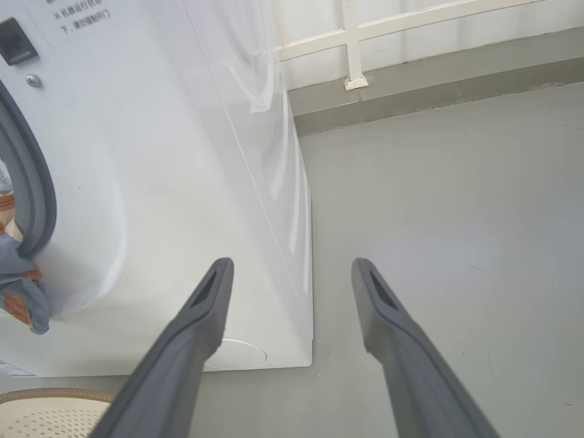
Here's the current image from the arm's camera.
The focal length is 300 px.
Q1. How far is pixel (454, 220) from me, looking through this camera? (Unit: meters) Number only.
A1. 0.55

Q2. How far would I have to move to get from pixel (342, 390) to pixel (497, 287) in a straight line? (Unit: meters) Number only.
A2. 0.27

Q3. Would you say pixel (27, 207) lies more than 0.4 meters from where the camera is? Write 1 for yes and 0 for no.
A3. 0

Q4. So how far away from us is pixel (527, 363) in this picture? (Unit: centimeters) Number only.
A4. 36

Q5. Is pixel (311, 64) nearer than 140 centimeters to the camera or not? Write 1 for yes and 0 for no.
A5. 1

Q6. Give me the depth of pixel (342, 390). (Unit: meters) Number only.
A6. 0.39

